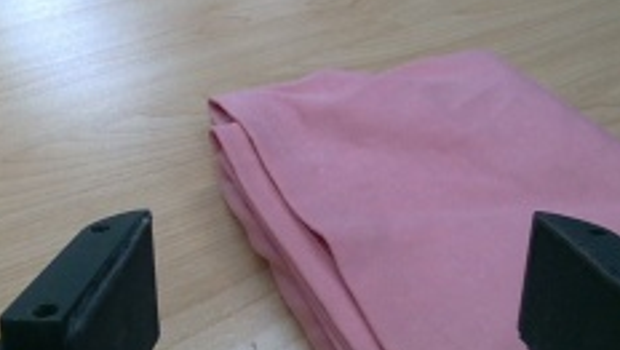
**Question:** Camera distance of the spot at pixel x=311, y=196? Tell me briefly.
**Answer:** 20.7 cm from the camera.

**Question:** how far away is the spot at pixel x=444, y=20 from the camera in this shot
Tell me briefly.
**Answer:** About 34.9 cm.

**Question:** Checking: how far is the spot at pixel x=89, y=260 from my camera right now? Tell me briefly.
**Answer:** 8.0 cm.

